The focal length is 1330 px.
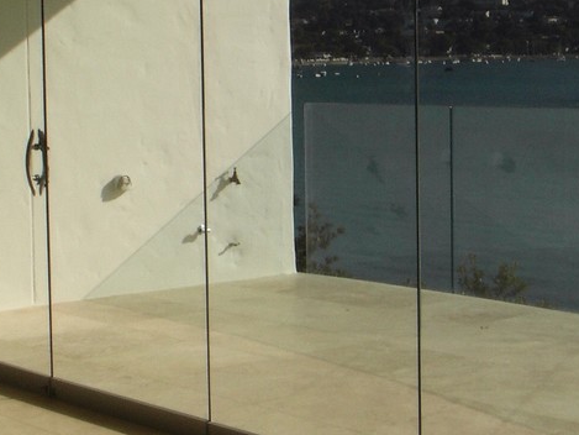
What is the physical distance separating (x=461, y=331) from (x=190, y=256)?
1418mm

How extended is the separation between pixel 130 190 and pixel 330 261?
1.28 meters

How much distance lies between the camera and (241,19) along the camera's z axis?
5.25 metres

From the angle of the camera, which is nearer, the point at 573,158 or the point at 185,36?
the point at 573,158

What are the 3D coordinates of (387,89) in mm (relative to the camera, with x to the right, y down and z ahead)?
(343, -450, 4703)

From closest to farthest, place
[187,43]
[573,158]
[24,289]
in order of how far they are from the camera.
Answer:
[573,158], [187,43], [24,289]

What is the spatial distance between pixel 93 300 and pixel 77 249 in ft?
0.84

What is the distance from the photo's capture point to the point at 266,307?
5.30 metres

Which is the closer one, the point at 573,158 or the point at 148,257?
the point at 573,158

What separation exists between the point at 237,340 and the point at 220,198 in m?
0.58

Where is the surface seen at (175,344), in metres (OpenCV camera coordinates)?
(-0.49, 0.54, 5.77)

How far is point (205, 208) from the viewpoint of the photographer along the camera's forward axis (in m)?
5.50

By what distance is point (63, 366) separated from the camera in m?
6.44

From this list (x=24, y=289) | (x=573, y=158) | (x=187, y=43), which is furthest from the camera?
(x=24, y=289)

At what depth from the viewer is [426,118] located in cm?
459

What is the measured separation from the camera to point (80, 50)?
6.09 m

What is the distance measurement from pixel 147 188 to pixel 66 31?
3.12ft

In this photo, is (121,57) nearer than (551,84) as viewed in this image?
No

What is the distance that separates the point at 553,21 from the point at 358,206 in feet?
3.34

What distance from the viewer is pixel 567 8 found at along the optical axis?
13.7ft

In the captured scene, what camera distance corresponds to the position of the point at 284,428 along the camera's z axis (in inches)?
211

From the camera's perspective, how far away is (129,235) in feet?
19.4

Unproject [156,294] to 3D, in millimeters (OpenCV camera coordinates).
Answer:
(-579, 335, 5794)
